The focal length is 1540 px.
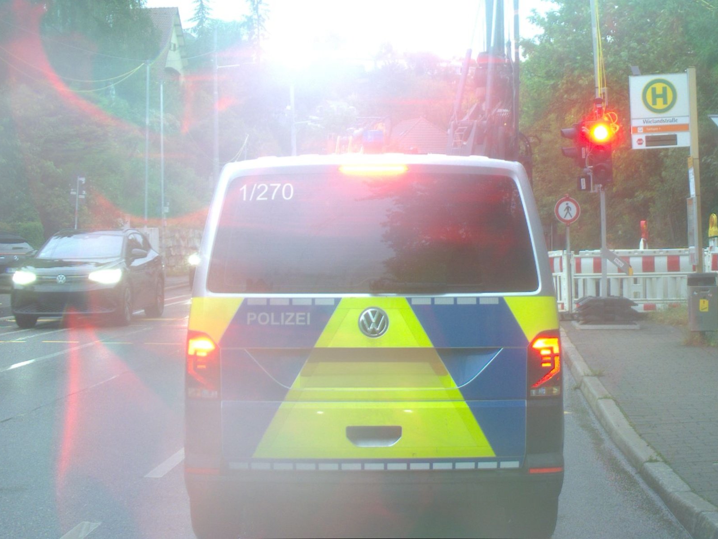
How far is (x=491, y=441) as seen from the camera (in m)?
7.00

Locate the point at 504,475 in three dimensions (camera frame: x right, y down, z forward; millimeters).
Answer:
(664, 931, 7006)

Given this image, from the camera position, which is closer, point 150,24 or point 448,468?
point 448,468

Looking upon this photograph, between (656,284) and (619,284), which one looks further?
(656,284)

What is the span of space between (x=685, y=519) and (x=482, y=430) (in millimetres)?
2035

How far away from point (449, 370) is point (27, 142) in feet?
81.0

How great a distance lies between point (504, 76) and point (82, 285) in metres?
34.1

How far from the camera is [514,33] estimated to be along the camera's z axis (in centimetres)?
5784

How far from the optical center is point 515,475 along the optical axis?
23.0 ft

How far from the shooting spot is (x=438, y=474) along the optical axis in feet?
22.9

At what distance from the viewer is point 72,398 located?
1467 cm

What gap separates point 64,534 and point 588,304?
15327mm

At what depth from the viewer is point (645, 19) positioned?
32332mm

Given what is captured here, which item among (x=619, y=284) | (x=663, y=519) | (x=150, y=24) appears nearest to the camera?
(x=663, y=519)

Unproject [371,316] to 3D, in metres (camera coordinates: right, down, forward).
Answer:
(0.06, 0.21, 6.97)

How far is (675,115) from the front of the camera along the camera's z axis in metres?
19.0

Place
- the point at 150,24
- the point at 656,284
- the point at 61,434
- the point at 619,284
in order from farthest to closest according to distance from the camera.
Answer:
the point at 150,24 > the point at 656,284 > the point at 619,284 > the point at 61,434

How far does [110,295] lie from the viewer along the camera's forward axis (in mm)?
25111

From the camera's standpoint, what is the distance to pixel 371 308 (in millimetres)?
6989

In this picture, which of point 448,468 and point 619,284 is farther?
point 619,284

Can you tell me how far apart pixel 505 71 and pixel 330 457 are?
50.7 m

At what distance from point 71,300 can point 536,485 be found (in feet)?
61.9

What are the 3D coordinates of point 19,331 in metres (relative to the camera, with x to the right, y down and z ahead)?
(-5.20, 0.94, 23.60)
